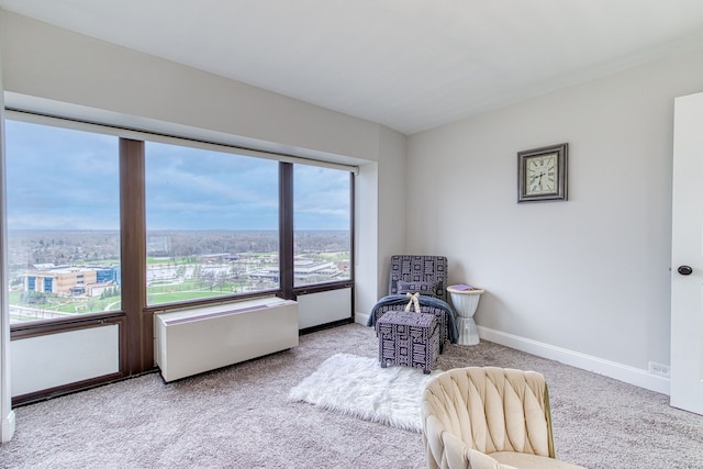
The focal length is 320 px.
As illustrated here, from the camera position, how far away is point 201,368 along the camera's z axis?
2654 millimetres

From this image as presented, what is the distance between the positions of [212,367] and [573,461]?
2577mm

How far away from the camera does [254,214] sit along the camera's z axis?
3.48 metres

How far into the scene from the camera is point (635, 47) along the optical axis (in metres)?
2.30

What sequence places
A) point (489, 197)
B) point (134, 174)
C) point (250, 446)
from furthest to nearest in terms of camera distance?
point (489, 197) > point (134, 174) > point (250, 446)

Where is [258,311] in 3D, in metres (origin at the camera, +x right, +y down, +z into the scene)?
(-0.87, 0.72, 3.00)

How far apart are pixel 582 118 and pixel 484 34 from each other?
4.35 feet

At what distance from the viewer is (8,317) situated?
193 centimetres

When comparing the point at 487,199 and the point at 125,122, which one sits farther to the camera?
the point at 487,199

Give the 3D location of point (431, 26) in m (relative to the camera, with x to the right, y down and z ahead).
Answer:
(0.52, -1.36, 2.09)

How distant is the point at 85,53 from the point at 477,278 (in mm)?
3975

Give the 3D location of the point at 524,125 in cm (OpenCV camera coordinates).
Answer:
(173, -109, 319)

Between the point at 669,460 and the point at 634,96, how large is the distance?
2507 mm

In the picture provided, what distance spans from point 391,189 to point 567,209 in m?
1.98

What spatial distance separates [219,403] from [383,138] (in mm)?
3338

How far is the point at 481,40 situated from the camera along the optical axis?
7.32ft

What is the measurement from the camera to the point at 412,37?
2.21m

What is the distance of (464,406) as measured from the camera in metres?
1.11

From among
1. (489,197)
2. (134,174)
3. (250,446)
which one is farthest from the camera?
(489,197)

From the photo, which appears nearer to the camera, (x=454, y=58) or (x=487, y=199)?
(x=454, y=58)

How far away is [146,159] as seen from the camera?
2.80 meters

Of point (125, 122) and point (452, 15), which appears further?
point (125, 122)

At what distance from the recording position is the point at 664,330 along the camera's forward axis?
7.91 ft
